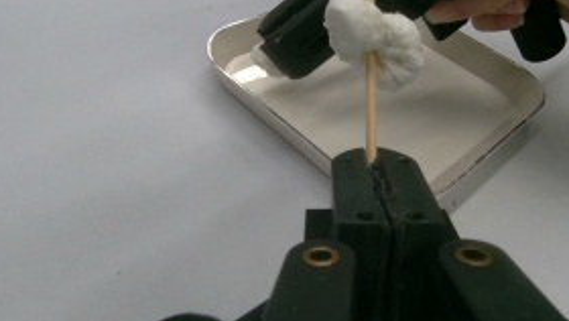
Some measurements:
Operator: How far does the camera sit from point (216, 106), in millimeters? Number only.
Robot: 227
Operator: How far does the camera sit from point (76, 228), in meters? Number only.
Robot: 0.171
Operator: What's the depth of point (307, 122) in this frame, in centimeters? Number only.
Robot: 22.1
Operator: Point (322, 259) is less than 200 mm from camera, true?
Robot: Yes
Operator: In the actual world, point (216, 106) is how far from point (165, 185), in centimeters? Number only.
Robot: 5.6
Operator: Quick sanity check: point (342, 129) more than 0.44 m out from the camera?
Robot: No
